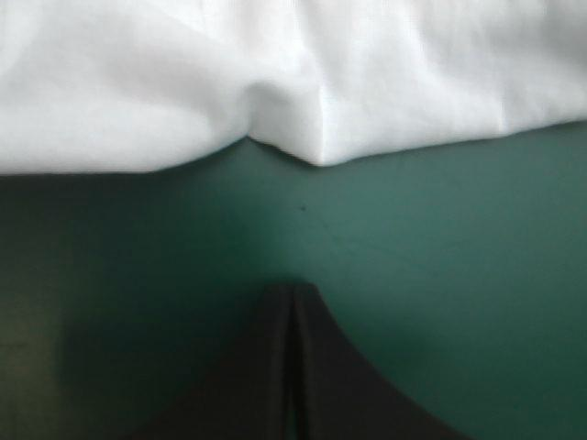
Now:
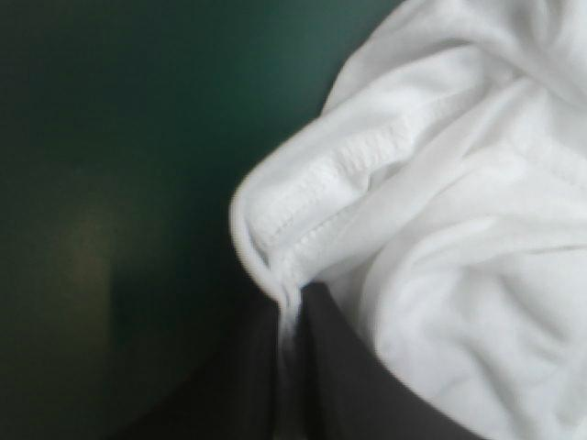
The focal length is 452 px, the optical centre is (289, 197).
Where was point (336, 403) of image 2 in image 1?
on the gripper
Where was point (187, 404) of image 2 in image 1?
on the gripper
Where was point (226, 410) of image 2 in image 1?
on the gripper
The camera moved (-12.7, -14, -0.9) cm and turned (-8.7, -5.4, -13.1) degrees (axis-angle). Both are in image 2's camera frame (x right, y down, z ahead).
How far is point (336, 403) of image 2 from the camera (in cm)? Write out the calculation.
Match in image 1: it moves with the camera, so can't triangulate
Depth ≈ 6.7 cm
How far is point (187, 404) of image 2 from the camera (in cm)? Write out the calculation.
Match in image 1: it moves with the camera, so can't triangulate
Depth ≈ 6.7 cm
